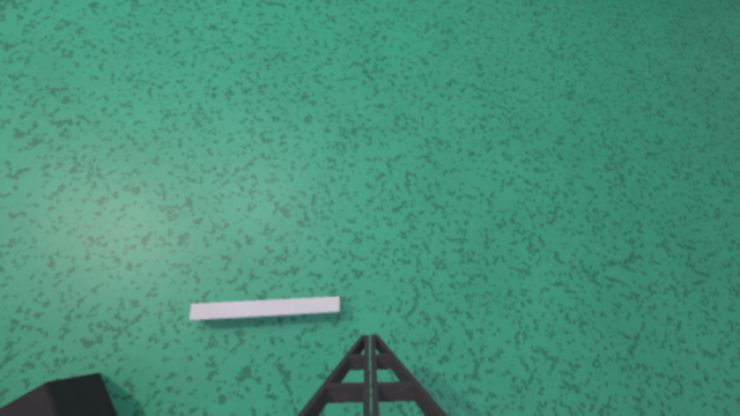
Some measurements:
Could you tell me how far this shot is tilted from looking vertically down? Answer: 23°
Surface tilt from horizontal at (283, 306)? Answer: 0°
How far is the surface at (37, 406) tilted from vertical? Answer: 90°
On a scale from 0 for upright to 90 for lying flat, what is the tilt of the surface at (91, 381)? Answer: 0°
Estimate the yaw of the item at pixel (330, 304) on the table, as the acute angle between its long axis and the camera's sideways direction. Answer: 4°
